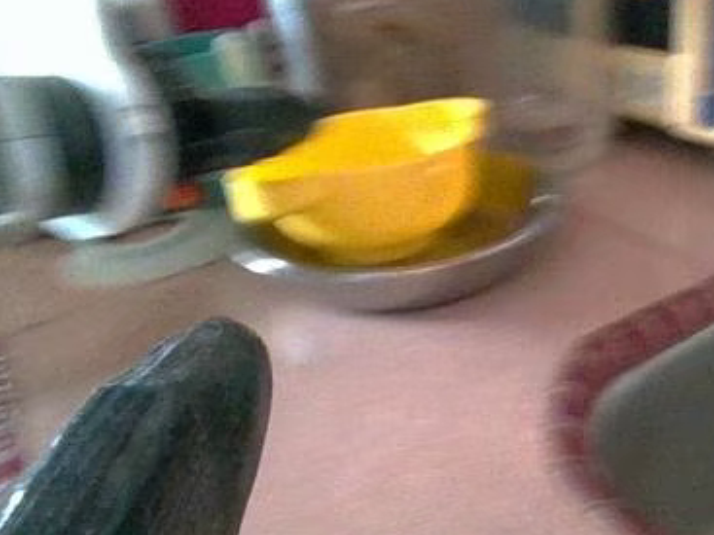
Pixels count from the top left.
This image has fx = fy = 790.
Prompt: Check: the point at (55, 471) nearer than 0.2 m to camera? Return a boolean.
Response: True

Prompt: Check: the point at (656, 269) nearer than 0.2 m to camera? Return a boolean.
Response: False

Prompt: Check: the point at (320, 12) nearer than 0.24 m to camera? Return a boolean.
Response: False

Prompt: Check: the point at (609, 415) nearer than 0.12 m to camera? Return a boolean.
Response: False

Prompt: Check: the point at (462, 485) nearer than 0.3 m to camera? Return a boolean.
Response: True

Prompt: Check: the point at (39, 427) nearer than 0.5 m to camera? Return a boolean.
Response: True

